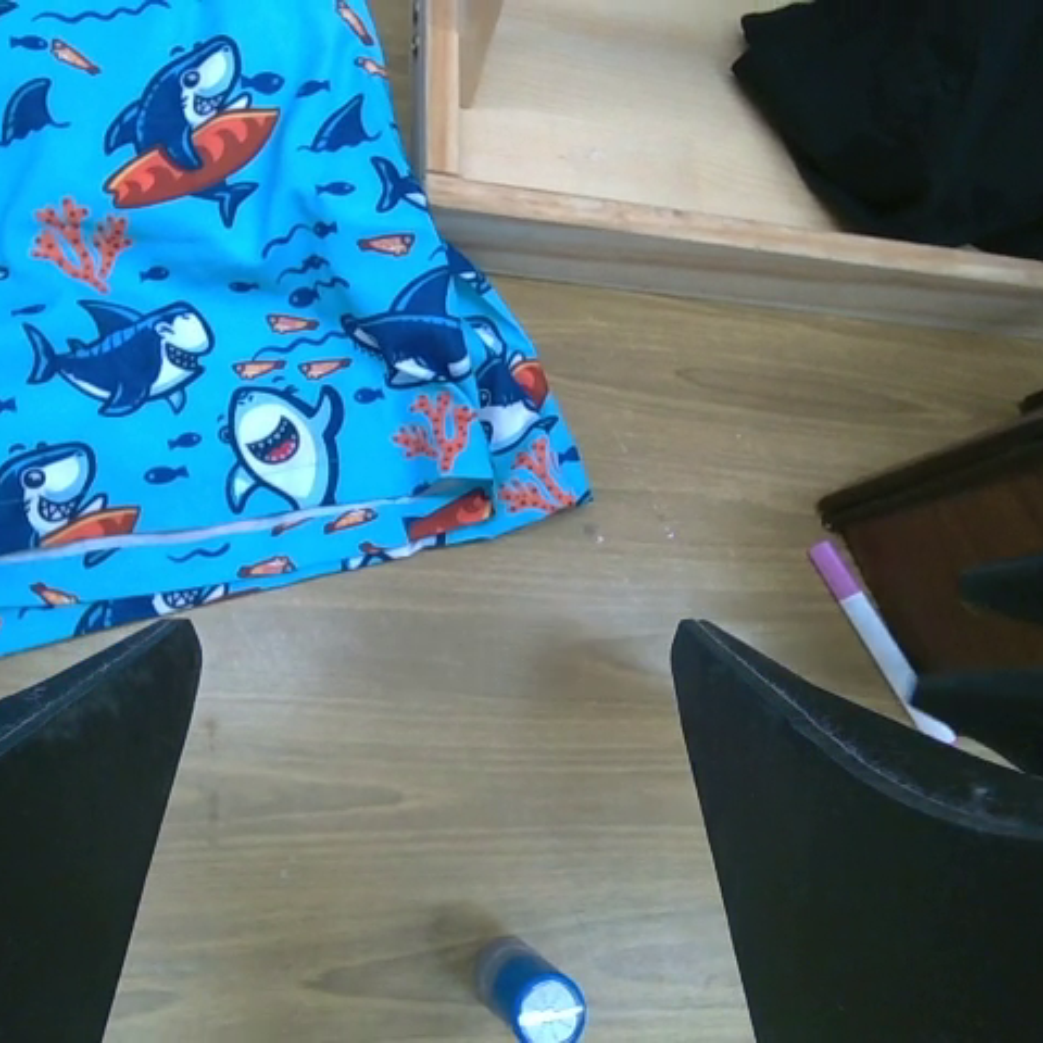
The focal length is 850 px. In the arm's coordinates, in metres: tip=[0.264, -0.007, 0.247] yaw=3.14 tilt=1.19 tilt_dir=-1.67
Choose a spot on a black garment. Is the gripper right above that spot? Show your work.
Black garment: pixel (991, 124)
Spot straight below the gripper: (326, 732)
Error right in the image ≈ 0.307 m
Error up in the image ≈ 0.290 m
Image right, in the arm's axes = (cos(yaw), sin(yaw)) = (cos(3.14), sin(3.14)) = (-1.000, 0.002)
Image up, in the arm's axes = (-sin(yaw), cos(yaw)) = (-0.002, -1.000)
Move = error right × image right + error up × image up = 0.307 × (-1.000, 0.002) + 0.290 × (-0.002, -1.000) = (-0.308, -0.289) m
Goal = tip + move = (0.264, -0.007) + (-0.308, -0.289) = (-0.044, -0.296) m
Length of the move = √((-0.308)² + (-0.289)²) = 0.422 m
Lined up (within 0.02 m)? 0.422 ≥ 0.02, so no
